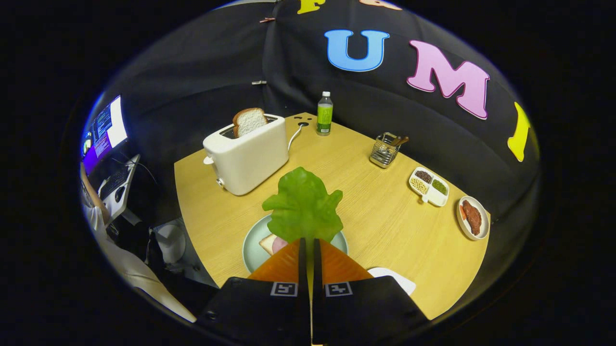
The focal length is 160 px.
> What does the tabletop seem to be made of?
It looks like light-coloured wood or a wood-effect laminate.
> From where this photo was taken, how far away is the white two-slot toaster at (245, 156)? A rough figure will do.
approx. 32 cm
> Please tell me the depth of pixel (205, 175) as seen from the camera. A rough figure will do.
approx. 43 cm
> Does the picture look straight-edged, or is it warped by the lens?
Warped, with a strong fisheye effect
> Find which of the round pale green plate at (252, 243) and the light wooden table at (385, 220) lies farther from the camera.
the light wooden table
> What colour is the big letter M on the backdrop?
Pink
